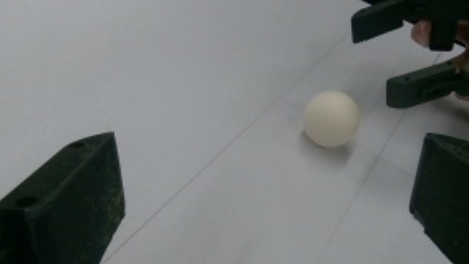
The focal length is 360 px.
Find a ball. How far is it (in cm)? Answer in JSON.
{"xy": [332, 118], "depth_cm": 24.5}
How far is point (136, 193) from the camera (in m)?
0.215
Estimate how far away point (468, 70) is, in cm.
22.2
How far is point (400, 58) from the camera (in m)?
0.384
